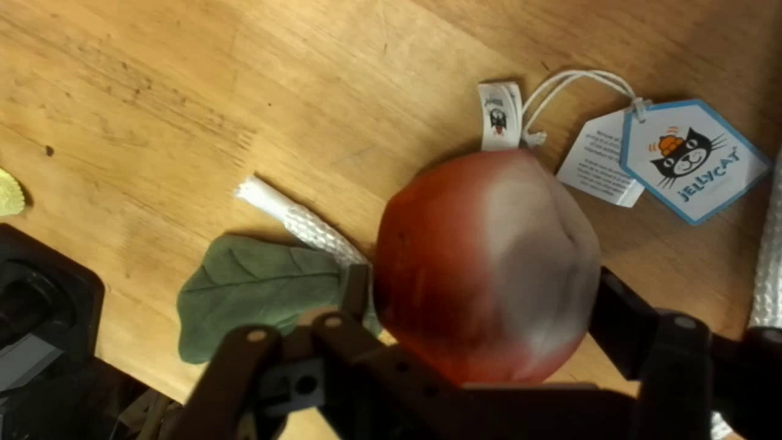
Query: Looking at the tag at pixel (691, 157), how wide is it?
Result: 4 centimetres
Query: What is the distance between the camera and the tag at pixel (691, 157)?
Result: 16 centimetres
